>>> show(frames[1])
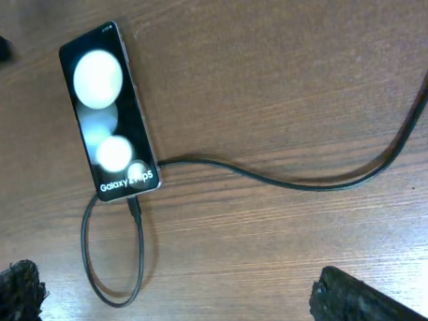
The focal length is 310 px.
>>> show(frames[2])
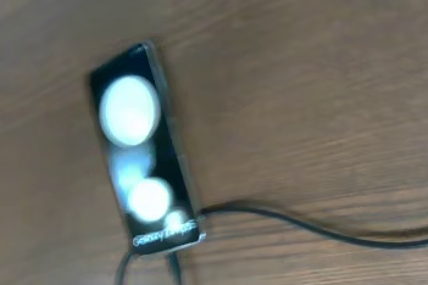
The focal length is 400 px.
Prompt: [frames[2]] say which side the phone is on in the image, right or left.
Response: left

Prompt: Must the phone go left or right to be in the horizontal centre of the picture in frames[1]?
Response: right

